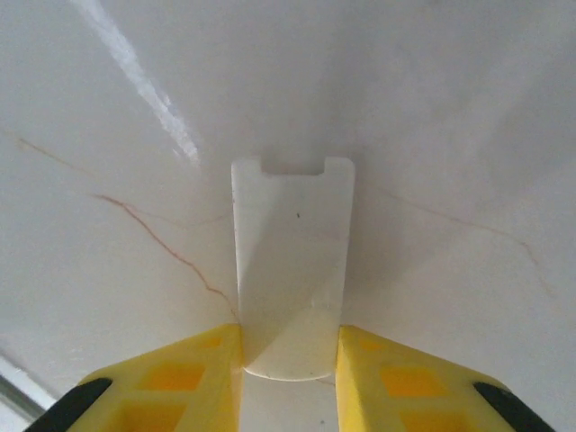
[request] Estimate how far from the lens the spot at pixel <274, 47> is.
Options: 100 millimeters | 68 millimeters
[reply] 68 millimeters
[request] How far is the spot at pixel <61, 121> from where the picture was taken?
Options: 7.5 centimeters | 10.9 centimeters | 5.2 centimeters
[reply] 7.5 centimeters
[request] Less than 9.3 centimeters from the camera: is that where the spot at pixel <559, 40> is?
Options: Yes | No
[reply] Yes
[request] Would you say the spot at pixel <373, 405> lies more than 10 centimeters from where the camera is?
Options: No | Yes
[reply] No
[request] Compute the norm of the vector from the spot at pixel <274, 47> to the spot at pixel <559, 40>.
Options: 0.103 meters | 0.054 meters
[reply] 0.054 meters
